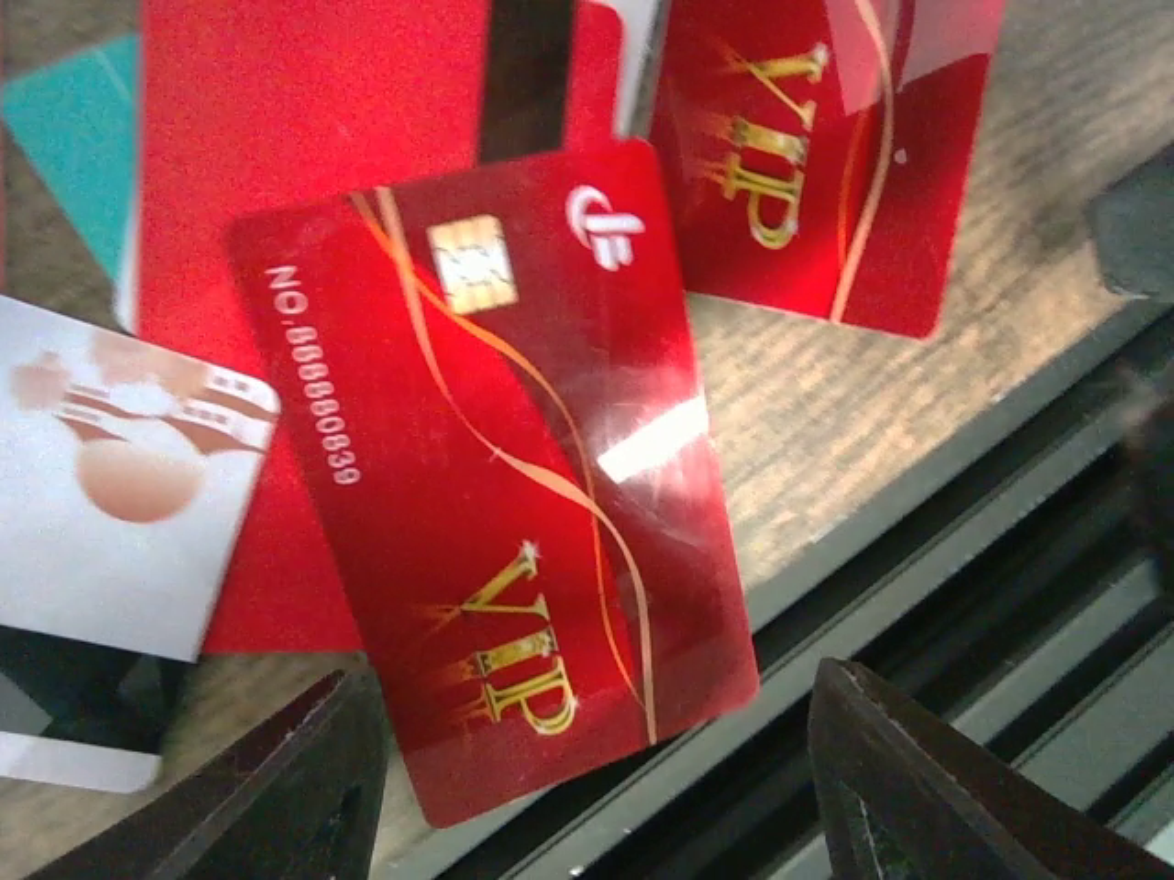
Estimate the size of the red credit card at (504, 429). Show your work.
Physical span: about 8.5 cm
Edges: (435, 179), (598, 764)
Span in the image = sqrt((598 - 435)^2 + (764 - 179)^2) = 607 px
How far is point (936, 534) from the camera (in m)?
0.14
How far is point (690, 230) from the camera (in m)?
0.10
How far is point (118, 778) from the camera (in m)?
0.09
